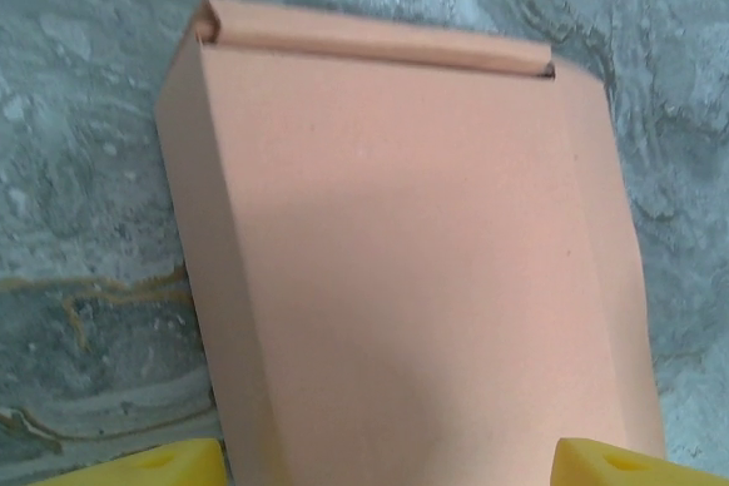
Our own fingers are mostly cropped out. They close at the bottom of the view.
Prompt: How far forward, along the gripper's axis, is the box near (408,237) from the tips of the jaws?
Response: About 1 in along the axis.

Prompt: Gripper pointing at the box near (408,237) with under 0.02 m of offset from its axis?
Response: No.

